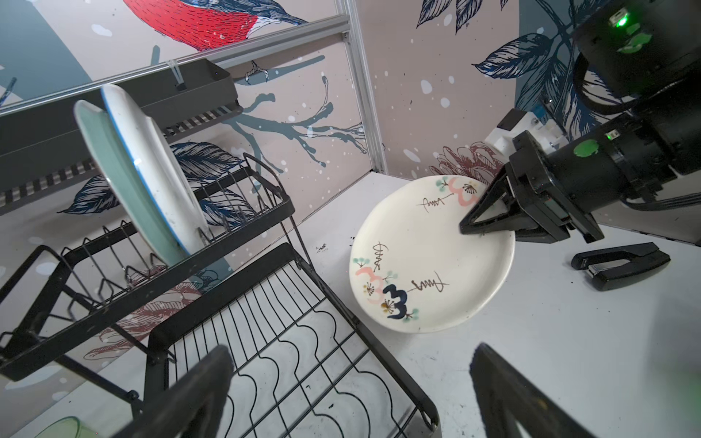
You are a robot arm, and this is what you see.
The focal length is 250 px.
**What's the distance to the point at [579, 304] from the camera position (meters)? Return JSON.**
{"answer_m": 0.351}

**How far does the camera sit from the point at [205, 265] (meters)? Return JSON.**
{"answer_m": 0.252}

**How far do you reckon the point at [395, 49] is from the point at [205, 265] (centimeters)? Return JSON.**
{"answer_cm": 63.6}

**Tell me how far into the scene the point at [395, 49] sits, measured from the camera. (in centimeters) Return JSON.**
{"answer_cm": 62.6}

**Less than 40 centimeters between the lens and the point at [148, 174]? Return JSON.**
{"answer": true}

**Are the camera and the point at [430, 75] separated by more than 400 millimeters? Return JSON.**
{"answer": true}

